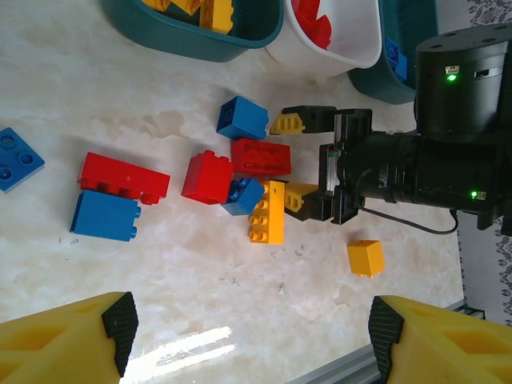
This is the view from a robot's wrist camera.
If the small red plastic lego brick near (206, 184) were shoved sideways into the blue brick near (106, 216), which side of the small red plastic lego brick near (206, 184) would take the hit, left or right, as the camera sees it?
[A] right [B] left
B
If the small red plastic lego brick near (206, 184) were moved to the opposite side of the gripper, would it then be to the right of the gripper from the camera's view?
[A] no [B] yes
B
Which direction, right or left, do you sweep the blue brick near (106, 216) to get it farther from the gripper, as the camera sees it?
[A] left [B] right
A
